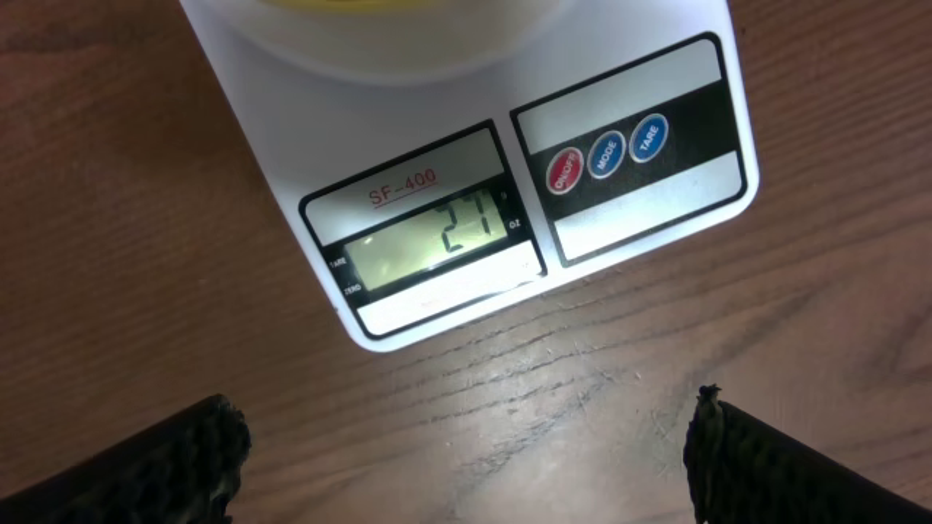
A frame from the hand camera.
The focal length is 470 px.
The scale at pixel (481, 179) — depth?
15.2 cm.
Figure out the distance from the fingertips to the display.
7.7 cm away.
teleop check: sideways distance from claw to the scale?
Best guess: 0.4 cm right.
